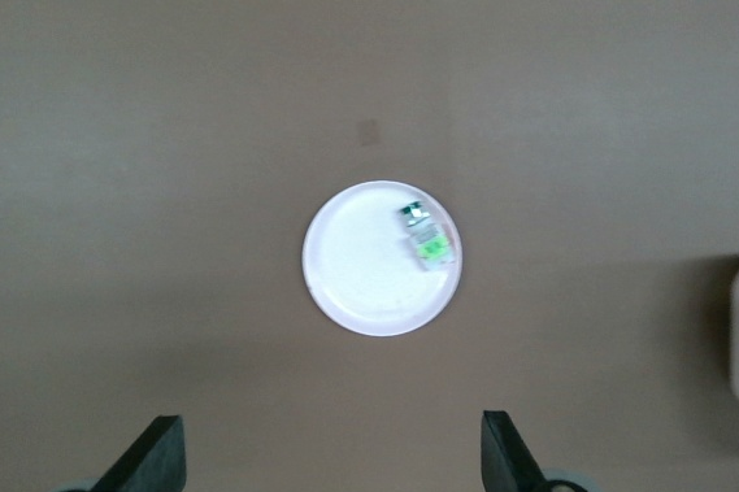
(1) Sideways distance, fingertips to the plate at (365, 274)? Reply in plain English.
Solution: About 0.7 centimeters to the right.
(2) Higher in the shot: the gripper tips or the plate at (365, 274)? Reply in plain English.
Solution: In the shot, the plate at (365, 274) appears higher than the gripper tips.
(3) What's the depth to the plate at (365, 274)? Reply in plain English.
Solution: Somewhere near 60.3 centimeters.
